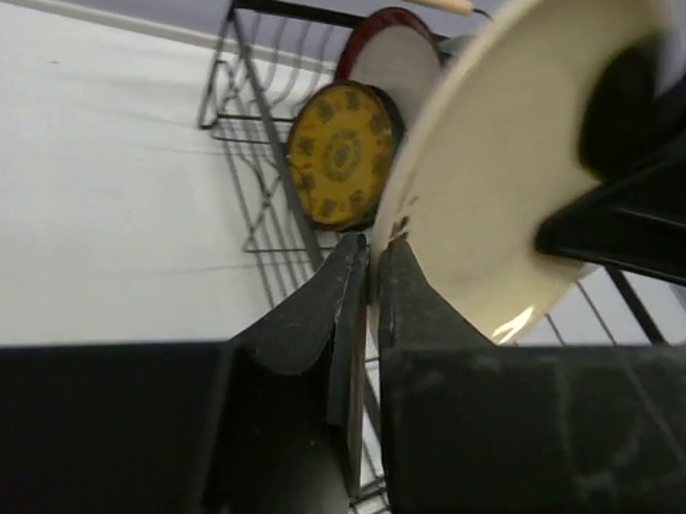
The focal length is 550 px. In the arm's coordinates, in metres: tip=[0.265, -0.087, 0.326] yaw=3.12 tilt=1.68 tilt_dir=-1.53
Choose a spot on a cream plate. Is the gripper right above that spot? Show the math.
Cream plate: at (486, 165)
Where the gripper would land: (379, 243)
Offset right in the picture ≈ 0.034 m
Offset up in the picture ≈ 0.041 m
Picture right, in the arm's axes = (cos(yaw), sin(yaw)) = (cos(3.12), sin(3.12)) = (-1.000, 0.022)
Picture up, in the arm's axes = (-sin(yaw), cos(yaw)) = (-0.022, -1.000)
Move = offset right * picture right + offset up * picture up = 0.034 * (-1.000, 0.022) + 0.041 * (-0.022, -1.000) = (-0.035, -0.040) m
New position = tip + move = (0.265, -0.087) + (-0.035, -0.040) = (0.230, -0.127) m
Length of the move = sqrt((-0.035)^2 + (-0.040)^2) = 0.053 m
Lined up (within 0.02 m)? 0.053 >= 0.02, so no
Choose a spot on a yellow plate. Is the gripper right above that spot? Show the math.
Yellow plate: at (343, 144)
Where the gripper would land: (379, 243)
Offset right in the picture ≈ 0.067 m (measured in the arm's xy plane; from this camera angle, the point appears left of the landing spot)
Offset up in the picture ≈ 0.318 m
Picture right, in the arm's axes = (cos(yaw), sin(yaw)) = (cos(3.12), sin(3.12)) = (-1.000, 0.022)
Picture up, in the arm's axes = (-sin(yaw), cos(yaw)) = (-0.022, -1.000)
Move = offset right * picture right + offset up * picture up = 0.067 * (-1.000, 0.022) + 0.318 * (-0.022, -1.000) = (-0.074, -0.317) m
New position = tip + move = (0.265, -0.087) + (-0.074, -0.317) = (0.191, -0.404) m
Length of the move = sqrt((-0.074)^2 + (-0.317)^2) = 0.326 m
Lined up (within 0.02 m)? 0.326 >= 0.02, so no
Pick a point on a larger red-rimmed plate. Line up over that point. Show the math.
Larger red-rimmed plate: at (389, 55)
Where the gripper would land: (379, 243)
Offset right in the picture ≈ 0.077 m
Offset up in the picture ≈ 0.382 m
Picture right, in the arm's axes = (cos(yaw), sin(yaw)) = (cos(3.12), sin(3.12)) = (-1.000, 0.022)
Picture up, in the arm's axes = (-sin(yaw), cos(yaw)) = (-0.022, -1.000)
Move = offset right * picture right + offset up * picture up = 0.077 * (-1.000, 0.022) + 0.382 * (-0.022, -1.000) = (-0.085, -0.380) m
New position = tip + move = (0.265, -0.087) + (-0.085, -0.380) = (0.180, -0.467) m
Length of the move = sqrt((-0.085)^2 + (-0.380)^2) = 0.389 m
Lined up before moving (within 0.02 m)? 0.389 >= 0.02, so no
